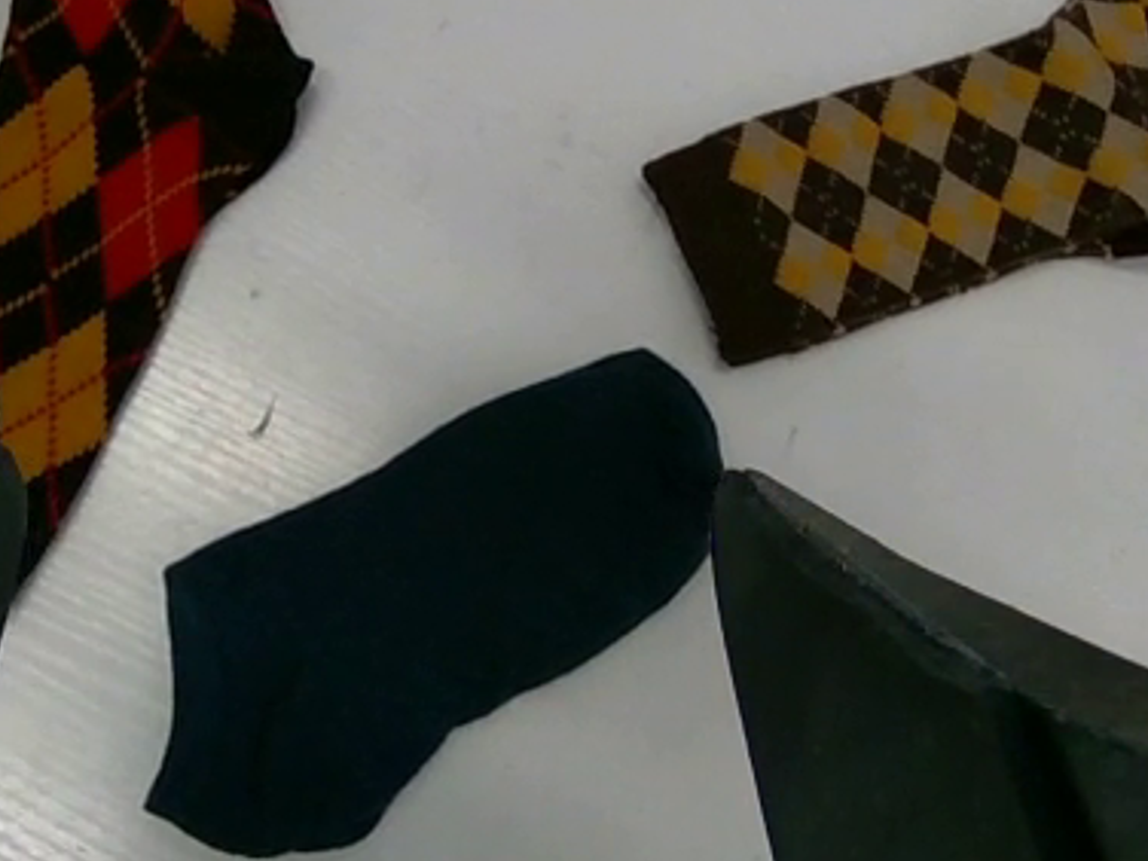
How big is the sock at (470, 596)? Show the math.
Physical span: about 18.0 cm
Edge pixels: (165, 754), (718, 469)
Apparent span = sqrt((718 - 165)^2 + (754 - 469)^2) = 622 px
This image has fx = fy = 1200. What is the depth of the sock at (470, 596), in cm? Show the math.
Distance = focal length * physical span / apparent span = 1200 * 18.0 / 622 = 34.7 cm
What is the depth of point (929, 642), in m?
0.09
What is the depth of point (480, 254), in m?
0.38
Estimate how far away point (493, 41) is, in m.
0.40
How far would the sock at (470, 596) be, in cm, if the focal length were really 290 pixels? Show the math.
Distance = focal length * physical span / apparent span = 290 * 18.0 / 622 = 8.4 cm
